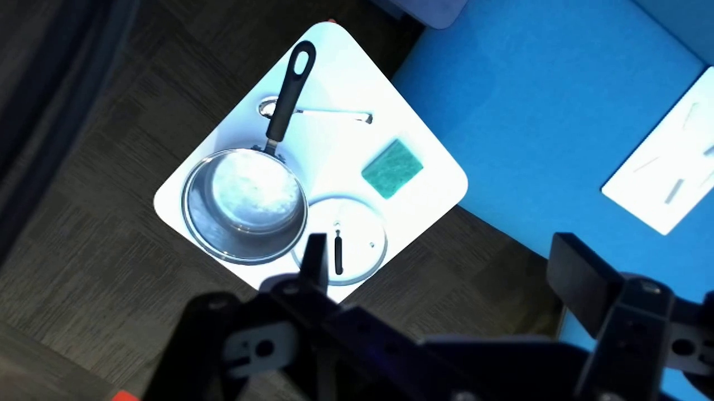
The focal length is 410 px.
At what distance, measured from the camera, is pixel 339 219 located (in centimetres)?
68.5

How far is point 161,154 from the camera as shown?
1.237 metres

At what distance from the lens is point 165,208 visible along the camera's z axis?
0.644 meters

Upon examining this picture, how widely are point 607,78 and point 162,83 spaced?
1.111m

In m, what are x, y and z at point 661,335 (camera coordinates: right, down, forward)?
(0.065, 0.029, 0.088)

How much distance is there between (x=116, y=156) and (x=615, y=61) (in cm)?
130.9

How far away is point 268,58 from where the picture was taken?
45.73 inches

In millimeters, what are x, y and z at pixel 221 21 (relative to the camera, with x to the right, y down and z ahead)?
(-381, -496, 1120)

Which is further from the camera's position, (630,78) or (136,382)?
(136,382)

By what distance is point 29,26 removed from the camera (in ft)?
3.577

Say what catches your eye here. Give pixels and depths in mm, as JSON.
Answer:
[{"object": "white desk", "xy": [340, 161], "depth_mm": 652}, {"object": "lid", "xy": [357, 251], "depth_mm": 712}, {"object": "spoon", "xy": [334, 115], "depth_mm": 618}, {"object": "blue sofa", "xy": [541, 111], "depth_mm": 820}, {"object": "white sheet", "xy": [664, 161], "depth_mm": 875}, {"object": "silver pot", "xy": [246, 206], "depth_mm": 652}]

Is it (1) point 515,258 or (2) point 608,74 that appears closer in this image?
(2) point 608,74

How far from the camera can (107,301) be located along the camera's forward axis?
1417mm

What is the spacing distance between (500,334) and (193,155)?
1.389 meters

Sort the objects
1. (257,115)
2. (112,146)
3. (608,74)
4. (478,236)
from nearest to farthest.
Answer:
(257,115)
(608,74)
(112,146)
(478,236)

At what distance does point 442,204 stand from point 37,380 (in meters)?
1.700

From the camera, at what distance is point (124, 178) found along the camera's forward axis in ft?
4.125

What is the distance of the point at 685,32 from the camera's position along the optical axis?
75.6 centimetres
